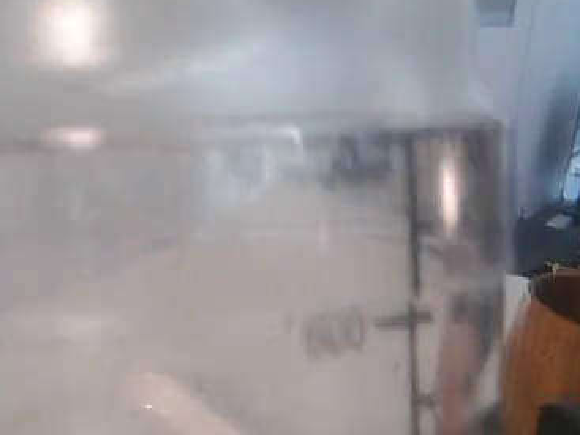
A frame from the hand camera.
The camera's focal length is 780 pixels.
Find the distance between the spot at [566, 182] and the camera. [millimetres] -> 2700 mm
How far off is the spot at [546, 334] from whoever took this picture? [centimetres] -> 28.0 cm
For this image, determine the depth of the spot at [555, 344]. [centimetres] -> 27.6 cm
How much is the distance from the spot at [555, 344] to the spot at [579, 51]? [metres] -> 2.272 m
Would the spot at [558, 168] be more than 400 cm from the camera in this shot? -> nope
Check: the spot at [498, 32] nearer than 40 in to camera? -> nope
